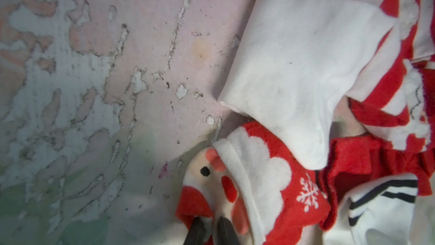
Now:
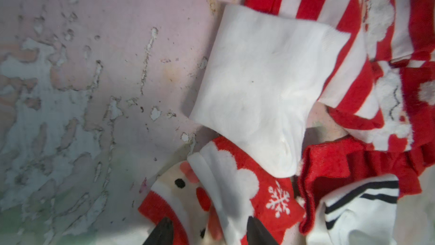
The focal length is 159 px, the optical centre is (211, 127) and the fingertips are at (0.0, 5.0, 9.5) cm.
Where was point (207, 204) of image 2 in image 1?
[233, 195]
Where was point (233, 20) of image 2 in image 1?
out of view
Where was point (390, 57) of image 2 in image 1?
[411, 56]
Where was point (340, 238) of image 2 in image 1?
[359, 236]
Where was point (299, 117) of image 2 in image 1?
[329, 108]
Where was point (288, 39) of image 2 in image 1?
[333, 19]
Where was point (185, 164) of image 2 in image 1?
[211, 151]
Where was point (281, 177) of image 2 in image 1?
[311, 169]
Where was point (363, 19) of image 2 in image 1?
[398, 10]
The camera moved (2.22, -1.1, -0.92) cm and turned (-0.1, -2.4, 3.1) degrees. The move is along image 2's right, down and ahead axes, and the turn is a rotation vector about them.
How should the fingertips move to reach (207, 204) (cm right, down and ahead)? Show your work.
Match in image 1: (233, 195)
Lens distortion: small
With the camera's turn undone = (233, 195) rotated by (0.1, 2.4, -3.1) degrees = (243, 194)
Disparity in x = 243 − 207 = 36 px
Pixels from centre = 243 − 211 = 32 px
Depth = (focal length × move right − pixels from centre × move ahead) ÷ disparity = (159 × 2.22 − 32 × (-0.92)) ÷ 36 = (352.98 − (-29.44)) ÷ 36 = 382.42 ÷ 36 = 10.6 cm
Right of the camera ≈ -0.2 cm
Down from the camera ≈ 4.8 cm
Offset = (right, down, depth) − fingertips = (-0.2, 4.8, 10.6) − (0.0, 5.0, 9.5) = (-0.2, -0.2, 1.1) cm
Is that point where the fingertips would close? maybe
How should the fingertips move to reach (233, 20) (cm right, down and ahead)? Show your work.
Match in image 1: out of view, so can't triangulate
Estimated depth ≈ 10.1 cm
Right of the camera ≈ 1.4 cm
Down from the camera ≈ -6.4 cm
Offset = (right, down, depth) − fingertips = (1.4, -6.4, 10.1) − (0.0, 5.0, 9.5) = (1.4, -11.4, 0.6) cm
Is that point where the fingertips would close? no
